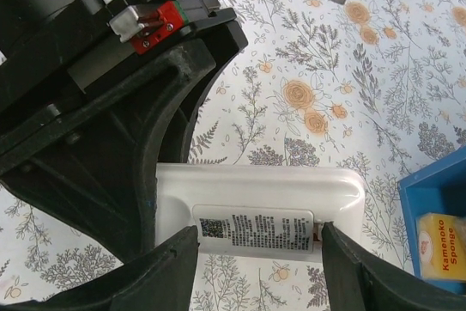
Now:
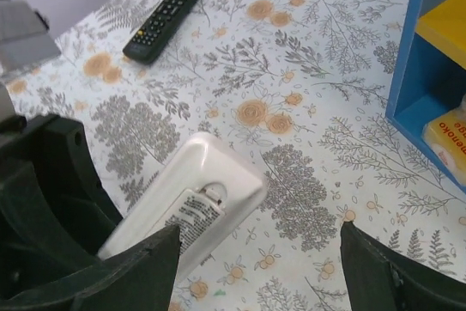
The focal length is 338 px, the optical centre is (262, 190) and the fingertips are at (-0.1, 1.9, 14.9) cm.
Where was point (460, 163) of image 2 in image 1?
[435, 260]
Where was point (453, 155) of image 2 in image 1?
[434, 250]
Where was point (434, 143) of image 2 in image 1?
[425, 231]
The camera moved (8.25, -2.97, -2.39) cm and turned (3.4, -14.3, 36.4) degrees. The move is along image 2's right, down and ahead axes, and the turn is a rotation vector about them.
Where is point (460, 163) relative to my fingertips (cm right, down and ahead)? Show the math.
Same point in image 1: (435, 260)
Lens distortion: small
With the camera's turn undone = (435, 260) rotated by (-3.4, 14.3, -36.4) degrees = (573, 126)
Parallax in x = 573 - 460 = 113 px
Pixels from centre = 573 - 262 = 311 px
Depth = (focal length * move right - pixels from centre * move ahead) / parallax = (338 * 8.25 - 311 * (-2.39)) / 113 = (2788.5 - (-743.29)) / 113 = 3531.79 / 113 = 31.3 cm
Right of the camera = (x - centre x) * depth / focal length = (460 - 262) * 31.3 / 338 = 18.3 cm
Down from the camera = (y - centre y) * depth / focal length = (163 - 190) * 31.3 / 338 = -2.5 cm
From the fingertips = (right, down, depth) - fingertips = (18.3, -2.5, 31.3) - (-0.1, 1.9, 14.9) = (18.4, -4.4, 16.4) cm
If I closed now, would that point be between the fingertips? no
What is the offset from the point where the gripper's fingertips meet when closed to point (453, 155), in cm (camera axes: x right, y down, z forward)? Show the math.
Same point in image 1: (434, 250)
Lens distortion: small
With the camera's turn undone = (434, 250) rotated by (-3.4, 14.3, -36.4) degrees = (563, 117)
Parallax in x = 563 - 453 = 110 px
Pixels from centre = 563 - 262 = 301 px
Depth = (focal length * move right - pixels from centre * move ahead) / parallax = (338 * 8.25 - 301 * (-2.39)) / 110 = (2788.5 - (-719.39)) / 110 = 3507.89 / 110 = 31.9 cm
Right of the camera ~ 18.2 cm
Down from the camera ~ -3.3 cm
From the fingertips = (right, down, depth) - fingertips = (18.2, -3.3, 31.9) - (-0.1, 1.9, 14.9) = (18.3, -5.2, 17.0) cm
If I closed now, would that point be between the fingertips? no
